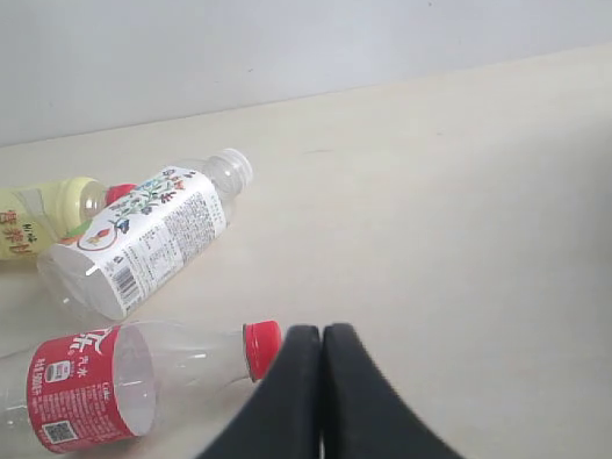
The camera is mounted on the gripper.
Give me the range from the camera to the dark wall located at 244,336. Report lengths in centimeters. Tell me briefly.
I can't spot any dark wall.
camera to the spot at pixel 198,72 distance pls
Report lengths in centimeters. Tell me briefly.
Roughly 64.9 cm from the viewpoint.
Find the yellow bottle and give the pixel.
14,219
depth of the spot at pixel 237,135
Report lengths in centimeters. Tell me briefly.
It's roughly 61.4 cm from the lens.
